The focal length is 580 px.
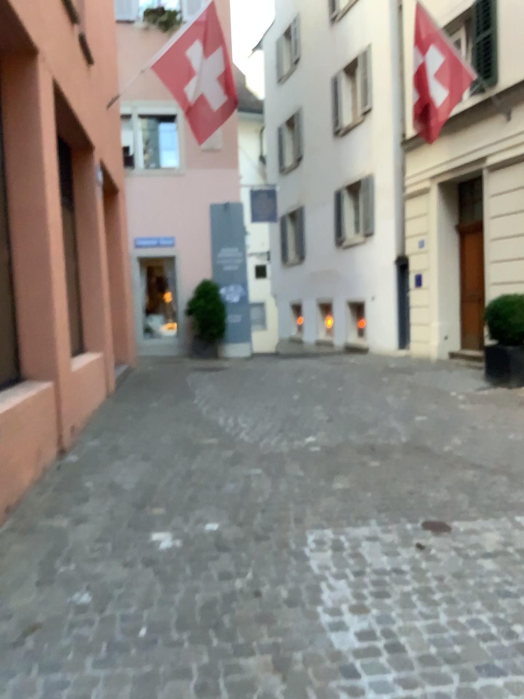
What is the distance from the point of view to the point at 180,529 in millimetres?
3285

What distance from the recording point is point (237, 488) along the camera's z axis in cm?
399

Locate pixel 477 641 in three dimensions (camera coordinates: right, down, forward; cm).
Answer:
(86, 118, 231)

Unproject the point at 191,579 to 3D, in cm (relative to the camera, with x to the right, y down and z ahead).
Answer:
(-32, 110, 272)

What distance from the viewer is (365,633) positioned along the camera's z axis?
7.66 feet

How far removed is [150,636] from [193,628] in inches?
6.9

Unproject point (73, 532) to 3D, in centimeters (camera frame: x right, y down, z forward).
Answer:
(-103, 105, 322)

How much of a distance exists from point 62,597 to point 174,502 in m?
1.22

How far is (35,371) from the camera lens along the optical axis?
14.6 feet

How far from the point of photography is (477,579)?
2844mm

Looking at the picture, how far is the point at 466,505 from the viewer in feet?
12.7

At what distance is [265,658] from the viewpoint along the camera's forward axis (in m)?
2.15

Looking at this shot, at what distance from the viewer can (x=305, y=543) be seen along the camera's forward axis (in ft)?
10.4

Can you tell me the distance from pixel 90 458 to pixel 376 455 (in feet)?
7.64

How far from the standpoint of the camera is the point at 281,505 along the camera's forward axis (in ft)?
12.2
